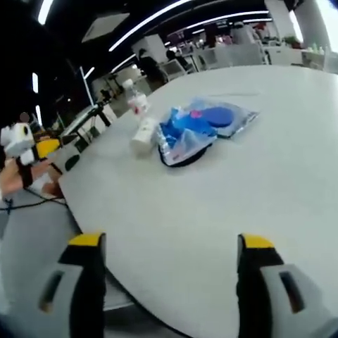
Tell me the distance from the viewpoint to the surface at <110, 179>.
=> The camera sees the surface at <110, 179> at a depth of 1.2 feet.
Tell me the distance from the viewpoint to the surface at <156, 64>.
=> The camera sees the surface at <156, 64> at a depth of 9.4 feet.
Tell me the distance from the viewpoint to the surface at <211, 175>.
=> The camera sees the surface at <211, 175> at a depth of 0.8 feet.
Tell me the distance from the viewpoint to the surface at <129, 76>.
=> The camera sees the surface at <129, 76> at a depth of 14.8 feet.
